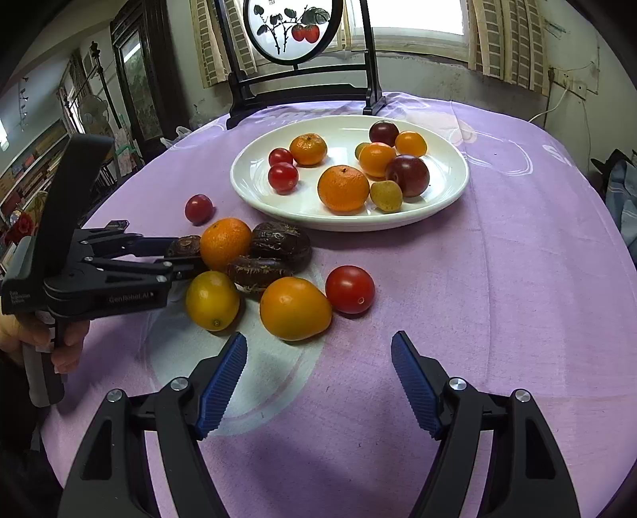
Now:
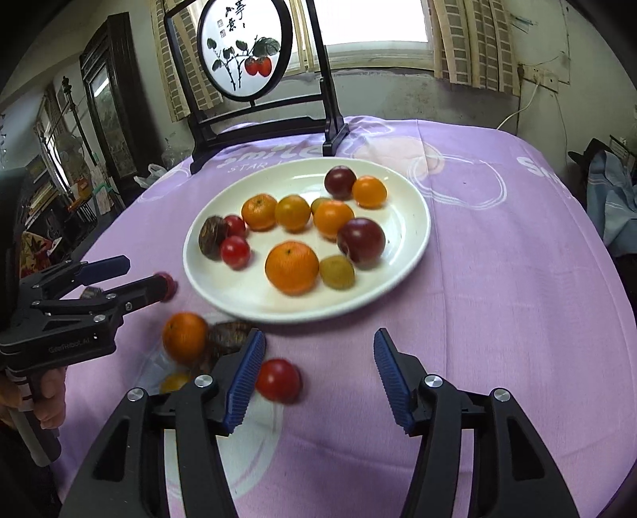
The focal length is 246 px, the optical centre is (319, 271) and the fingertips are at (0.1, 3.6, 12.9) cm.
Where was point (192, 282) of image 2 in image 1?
[241, 192]
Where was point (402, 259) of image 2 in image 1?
[444, 197]
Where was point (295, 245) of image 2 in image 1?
[349, 168]
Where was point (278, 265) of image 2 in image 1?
[333, 180]
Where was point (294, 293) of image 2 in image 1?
[343, 210]
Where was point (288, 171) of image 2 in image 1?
[332, 123]
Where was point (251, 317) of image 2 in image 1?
[303, 220]
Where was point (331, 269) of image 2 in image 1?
[382, 190]
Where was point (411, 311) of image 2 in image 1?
[453, 241]
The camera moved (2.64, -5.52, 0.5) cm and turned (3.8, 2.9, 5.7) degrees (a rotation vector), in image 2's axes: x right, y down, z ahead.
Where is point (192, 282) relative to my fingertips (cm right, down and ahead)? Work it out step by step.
In image 1: (241, 192)
Lens distortion: too large to triangulate
Depth by eye ≈ 19.1 cm
Right of the camera ≈ -11.0 cm
Down from the camera ≈ 1.0 cm
From the fingertips = (right, down, depth) − fingertips = (-11.0, 1.0, 19.1) − (0.1, 3.6, 12.9) = (-11.1, -2.6, 6.2) cm
Between the fingers? no
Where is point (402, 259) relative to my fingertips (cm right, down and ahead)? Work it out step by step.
In image 1: (444, 197)
Lens distortion: too large to triangulate
Depth by eye ≈ 19.4 cm
Right of the camera ≈ 6.8 cm
Down from the camera ≈ -0.9 cm
From the fingertips = (right, down, depth) − fingertips = (6.8, -0.9, 19.4) − (0.1, 3.6, 12.9) = (6.7, -4.5, 6.5) cm
Between the fingers? no
